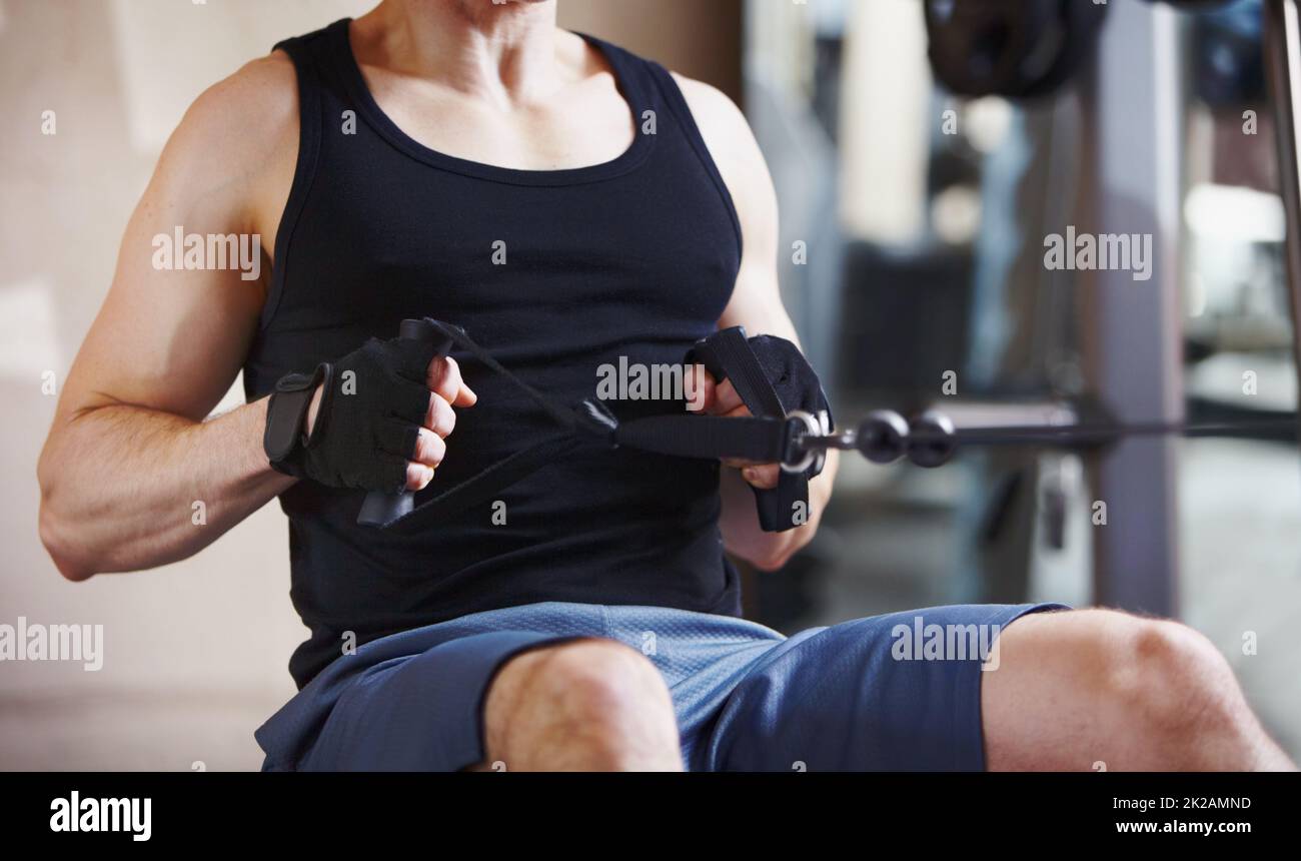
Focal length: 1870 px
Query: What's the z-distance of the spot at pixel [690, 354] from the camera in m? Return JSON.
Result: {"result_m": 1.4}
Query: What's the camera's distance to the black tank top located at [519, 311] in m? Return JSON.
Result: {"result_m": 1.3}
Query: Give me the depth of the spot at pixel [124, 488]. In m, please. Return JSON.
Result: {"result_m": 1.3}
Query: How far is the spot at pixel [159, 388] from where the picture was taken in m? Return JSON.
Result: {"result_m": 1.3}
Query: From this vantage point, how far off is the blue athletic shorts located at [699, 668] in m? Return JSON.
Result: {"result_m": 1.3}
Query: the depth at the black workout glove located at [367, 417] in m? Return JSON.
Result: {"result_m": 1.2}
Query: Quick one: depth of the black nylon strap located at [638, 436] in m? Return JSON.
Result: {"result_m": 1.2}
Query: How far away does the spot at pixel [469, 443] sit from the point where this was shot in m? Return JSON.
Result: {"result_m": 1.3}
